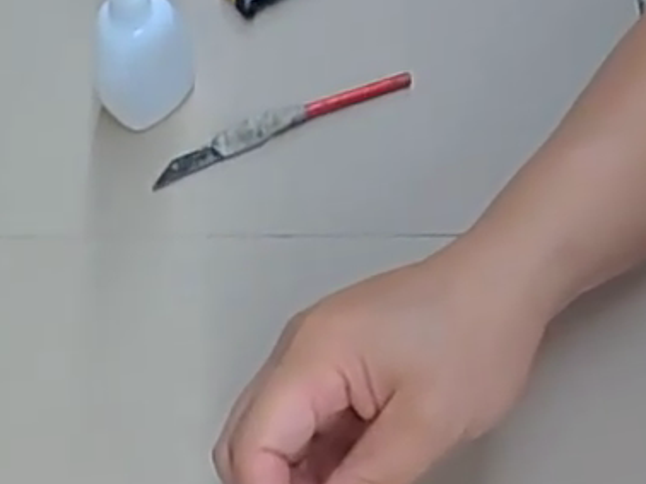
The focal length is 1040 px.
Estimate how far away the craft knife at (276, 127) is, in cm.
45.5
